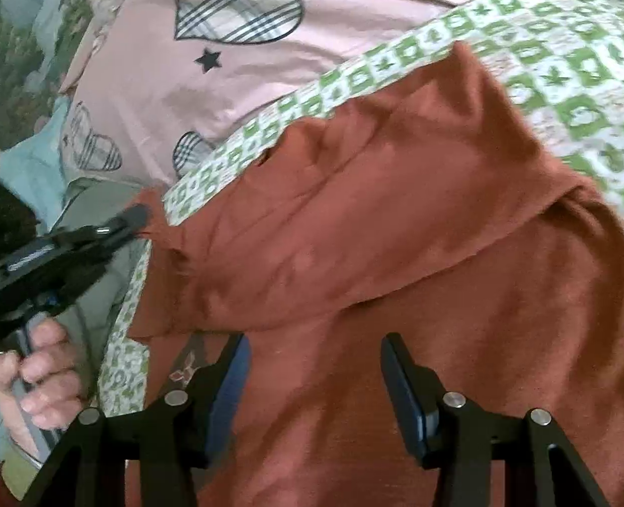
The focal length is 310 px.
How far into the scene is the rust sweater at (x=418, y=281), counting from the camera? 0.187 m
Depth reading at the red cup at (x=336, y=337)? I don't see a red cup.
